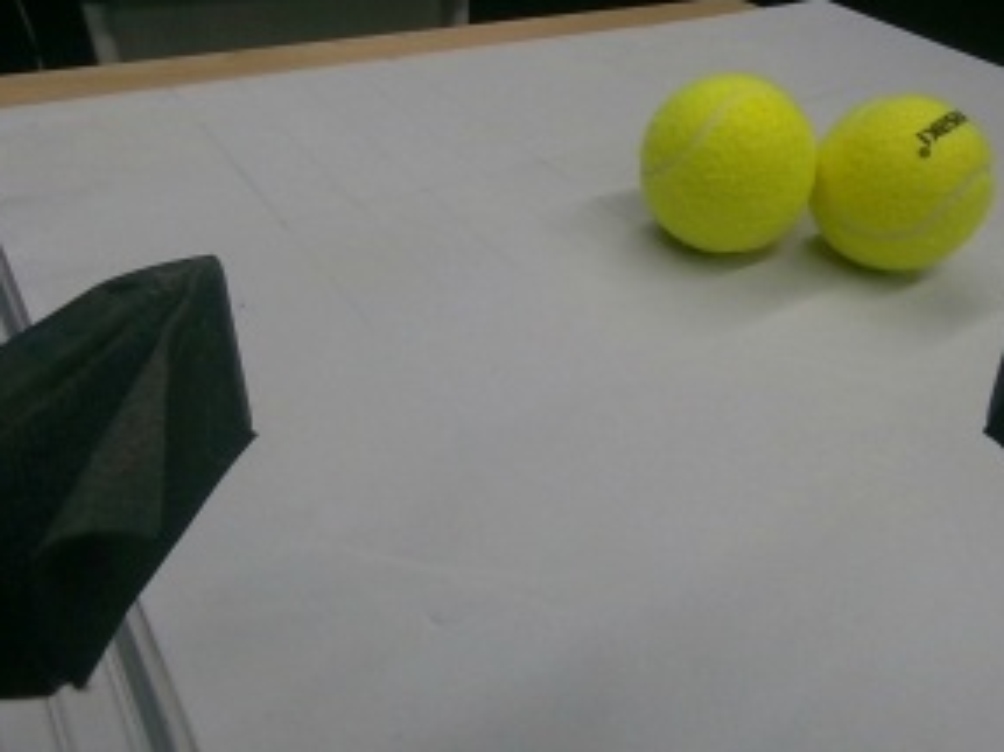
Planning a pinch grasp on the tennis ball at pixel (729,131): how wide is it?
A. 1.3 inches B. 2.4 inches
B. 2.4 inches
